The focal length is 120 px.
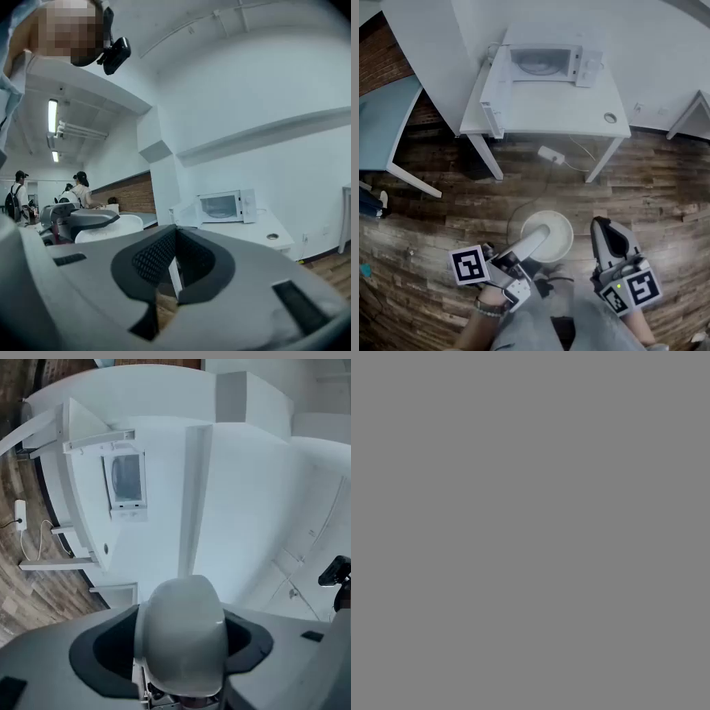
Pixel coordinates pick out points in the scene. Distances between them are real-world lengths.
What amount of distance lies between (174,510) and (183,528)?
0.733 ft

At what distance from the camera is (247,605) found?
7.515 feet

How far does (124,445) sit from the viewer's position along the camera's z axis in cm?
41.3

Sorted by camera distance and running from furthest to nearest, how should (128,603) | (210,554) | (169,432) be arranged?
(128,603), (210,554), (169,432)

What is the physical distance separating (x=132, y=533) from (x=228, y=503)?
934 millimetres

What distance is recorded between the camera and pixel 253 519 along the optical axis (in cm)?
117.6

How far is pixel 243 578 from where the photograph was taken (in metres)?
1.804

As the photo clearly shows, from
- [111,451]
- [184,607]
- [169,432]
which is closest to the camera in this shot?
[184,607]

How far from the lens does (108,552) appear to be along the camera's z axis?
0.647 m

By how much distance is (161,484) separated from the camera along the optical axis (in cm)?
97.0

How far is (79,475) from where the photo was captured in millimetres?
372

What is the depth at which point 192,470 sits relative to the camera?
3.135ft

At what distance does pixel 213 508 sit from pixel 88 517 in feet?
2.976

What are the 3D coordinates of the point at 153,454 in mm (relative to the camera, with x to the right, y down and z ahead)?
(-167, -614, 835)

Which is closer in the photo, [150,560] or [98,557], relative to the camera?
[98,557]

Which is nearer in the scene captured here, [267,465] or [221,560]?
[267,465]

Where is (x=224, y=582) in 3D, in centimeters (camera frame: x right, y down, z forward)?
(77.4, 74.2, 172.8)

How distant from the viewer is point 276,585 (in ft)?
5.242

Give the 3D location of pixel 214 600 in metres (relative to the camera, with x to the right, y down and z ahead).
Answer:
(0.031, 0.052, 0.086)

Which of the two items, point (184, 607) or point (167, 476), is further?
point (167, 476)

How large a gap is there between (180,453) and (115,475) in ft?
1.774

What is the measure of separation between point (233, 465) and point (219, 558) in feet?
3.241

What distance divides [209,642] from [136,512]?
2.471 feet
